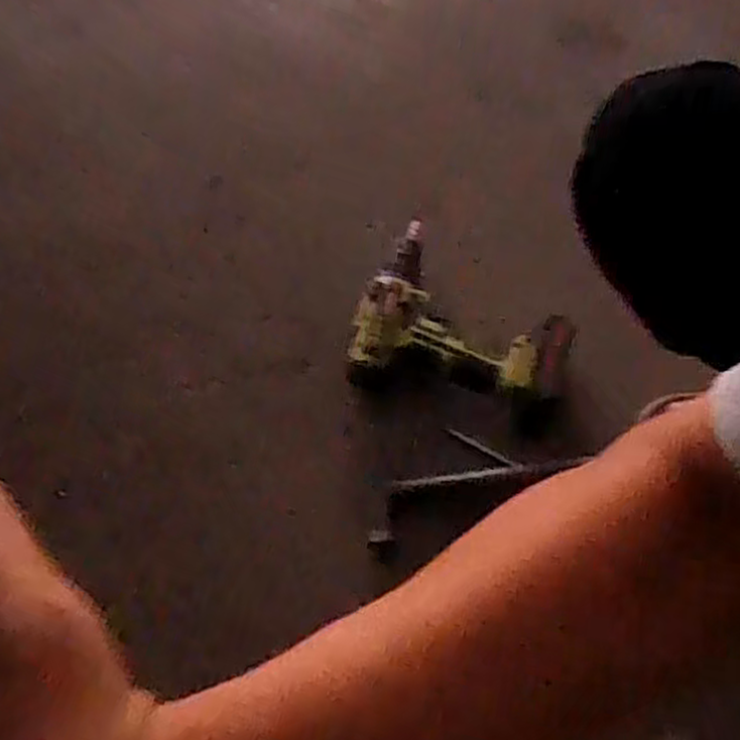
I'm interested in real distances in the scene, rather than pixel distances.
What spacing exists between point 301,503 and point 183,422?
13.9cm

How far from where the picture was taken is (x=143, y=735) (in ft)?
0.828

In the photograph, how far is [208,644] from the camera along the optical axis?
2.371 feet

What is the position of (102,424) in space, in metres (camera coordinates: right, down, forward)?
(-0.258, 0.053, 0.739)

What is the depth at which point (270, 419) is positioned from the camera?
2.443 feet

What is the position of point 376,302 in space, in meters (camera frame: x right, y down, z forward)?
(0.007, -0.067, 0.752)

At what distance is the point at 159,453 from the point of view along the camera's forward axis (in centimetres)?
74.2

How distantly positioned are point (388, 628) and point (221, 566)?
478 millimetres

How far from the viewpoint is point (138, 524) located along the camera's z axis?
2.406 ft

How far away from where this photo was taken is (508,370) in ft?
2.363

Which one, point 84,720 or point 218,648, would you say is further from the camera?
point 218,648

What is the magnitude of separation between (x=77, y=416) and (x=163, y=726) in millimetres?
530

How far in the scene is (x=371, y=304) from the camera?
75.0 cm

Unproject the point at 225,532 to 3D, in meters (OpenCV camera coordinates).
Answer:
(-0.139, 0.156, 0.736)

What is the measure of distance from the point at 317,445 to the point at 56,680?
1.637 ft

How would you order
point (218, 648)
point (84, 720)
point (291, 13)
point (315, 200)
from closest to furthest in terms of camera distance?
point (84, 720), point (218, 648), point (315, 200), point (291, 13)

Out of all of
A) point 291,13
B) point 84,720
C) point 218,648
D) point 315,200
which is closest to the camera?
point 84,720

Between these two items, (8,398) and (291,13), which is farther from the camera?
(291,13)

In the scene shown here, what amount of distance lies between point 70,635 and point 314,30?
3.509 ft

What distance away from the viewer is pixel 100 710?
0.815 feet

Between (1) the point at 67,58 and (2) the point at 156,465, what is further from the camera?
(1) the point at 67,58

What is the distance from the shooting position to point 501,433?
727 mm

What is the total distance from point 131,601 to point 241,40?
844 mm
